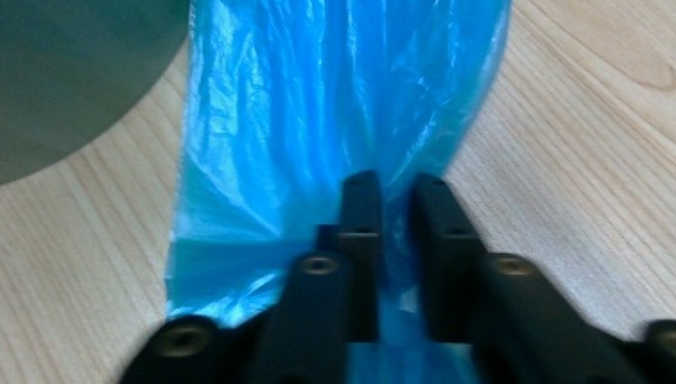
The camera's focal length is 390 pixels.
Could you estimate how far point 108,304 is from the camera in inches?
around 4.4 inches
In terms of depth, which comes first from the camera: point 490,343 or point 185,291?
point 490,343
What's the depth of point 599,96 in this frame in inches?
around 4.7 inches
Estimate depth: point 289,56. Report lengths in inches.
around 4.3 inches
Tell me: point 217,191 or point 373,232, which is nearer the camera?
point 373,232
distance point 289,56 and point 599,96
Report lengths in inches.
around 3.8 inches
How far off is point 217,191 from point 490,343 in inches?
around 2.7 inches
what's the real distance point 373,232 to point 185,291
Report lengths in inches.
around 1.9 inches
